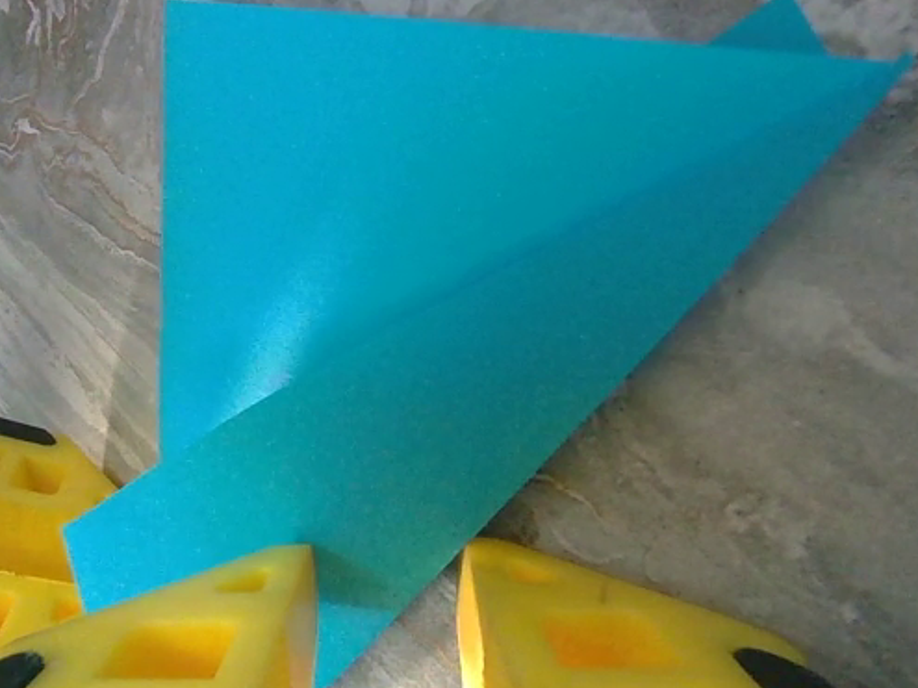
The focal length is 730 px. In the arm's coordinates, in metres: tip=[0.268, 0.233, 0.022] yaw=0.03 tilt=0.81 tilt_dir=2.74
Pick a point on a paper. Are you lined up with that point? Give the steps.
Paper: pixel (434, 282)
Where the gripper would land if it went straight down: (389, 575)
Error right in the image ≈ 0.006 m
Error up in the image ≈ 0.038 m
Image right, in the arm's axes = (cos(yaw), sin(yaw)) = (cos(0.03), sin(0.03)) = (1.000, 0.030)
Image up, in the arm's axes = (-sin(yaw), cos(yaw)) = (-0.030, 1.000)
Move = error right × image right + error up × image up = 0.006 × (1.000, 0.030) + 0.038 × (-0.030, 1.000) = (0.005, 0.038) m
New position = tip + move = (0.268, 0.233) + (0.005, 0.038) = (0.273, 0.271) m
Length of the move = √(0.005² + 0.038²) = 0.038 m
Lined up (within 0.02 m)? 0.038 ≥ 0.02, so no
